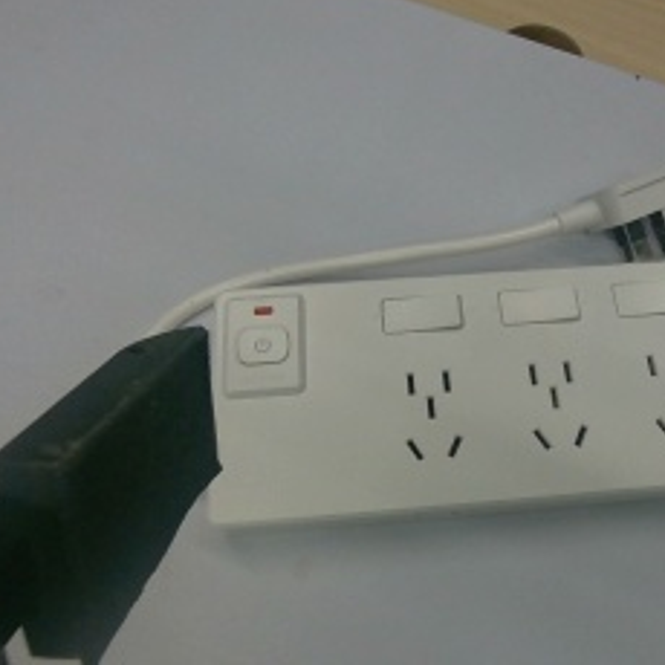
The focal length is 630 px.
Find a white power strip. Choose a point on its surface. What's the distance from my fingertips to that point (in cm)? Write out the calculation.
Where the fingertips would meet: pixel (465, 353), depth ≈ 11.2 cm
White power strip: pixel (484, 391), depth ≈ 22.1 cm
Forward = object depth - fingertip depth = 22.1 - 11.2 = 10.9 cm
Right of the fingertips ≈ 1.5 cm
Down from the fingertips ≈ 2.0 cm
Straight-line distance = sqrt(forward^2 + right^2 + down^2) = sqrt(10.9^2 + 1.5^2 + 2.0^2) = 11.2 cm
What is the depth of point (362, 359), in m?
0.225
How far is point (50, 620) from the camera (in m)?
0.065
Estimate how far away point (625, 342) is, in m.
0.229
